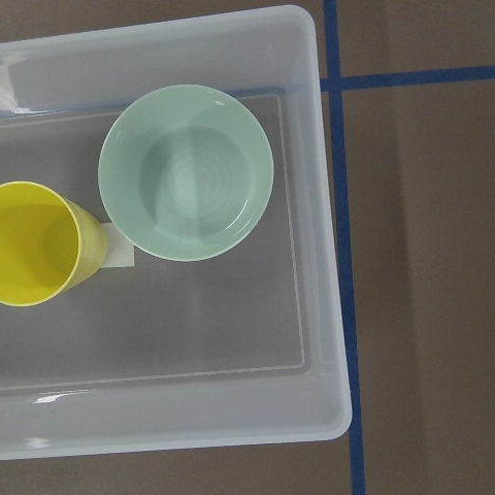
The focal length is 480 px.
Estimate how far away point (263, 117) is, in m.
0.36
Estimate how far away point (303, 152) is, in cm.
32.9
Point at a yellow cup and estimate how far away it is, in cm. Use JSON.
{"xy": [24, 244], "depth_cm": 35.1}
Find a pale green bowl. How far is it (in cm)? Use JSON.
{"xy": [187, 171], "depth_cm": 36.6}
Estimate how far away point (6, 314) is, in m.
0.38
